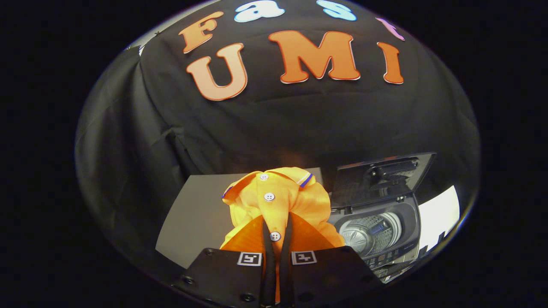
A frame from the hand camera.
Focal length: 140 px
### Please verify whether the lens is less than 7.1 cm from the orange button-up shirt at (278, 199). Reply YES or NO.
NO

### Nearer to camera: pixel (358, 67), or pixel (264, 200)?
pixel (264, 200)

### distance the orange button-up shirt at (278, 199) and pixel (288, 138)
58.5 cm

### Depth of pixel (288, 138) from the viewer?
69.2 cm

